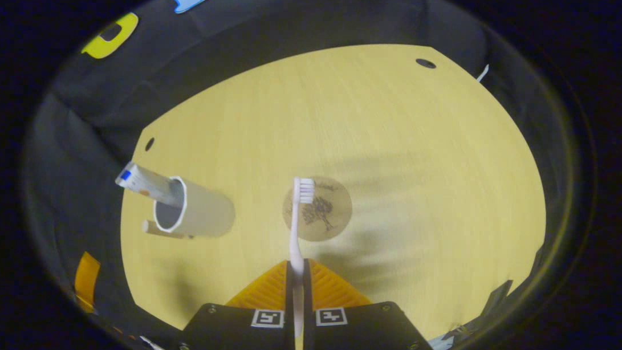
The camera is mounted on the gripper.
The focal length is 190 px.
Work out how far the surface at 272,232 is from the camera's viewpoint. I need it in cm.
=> 23.9 centimeters.
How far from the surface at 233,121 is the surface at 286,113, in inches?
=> 4.8 inches.
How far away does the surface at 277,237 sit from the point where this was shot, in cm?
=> 23.4 centimeters.
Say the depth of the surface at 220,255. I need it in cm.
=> 24.0 centimeters.
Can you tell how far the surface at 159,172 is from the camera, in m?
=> 0.352 meters.
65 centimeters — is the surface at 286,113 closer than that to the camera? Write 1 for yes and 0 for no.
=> 1
